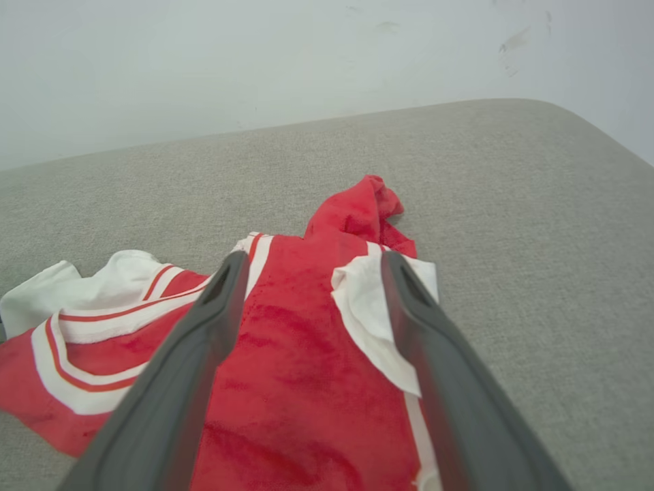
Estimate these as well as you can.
Question: need distance point (602, 78) to the scuffed white wall seen at (149, 69)
(A) 114 cm (B) 168 cm (C) 78 cm
Answer: C

Question: If I'm looking through this camera, how far away is point (602, 78)?
(A) 375 cm (B) 58 cm (C) 201 cm (D) 108 cm
Answer: B

Question: Between point (338, 399) and point (15, 466), how far is it?
(A) 19 cm (B) 11 cm
Answer: A

Question: need distance point (25, 437) to point (137, 315)
(A) 10 cm (B) 14 cm
Answer: A

Question: How far would I have to move to get from point (460, 123) to point (586, 105) in a straight line?
(A) 19 cm (B) 42 cm (C) 90 cm
Answer: B

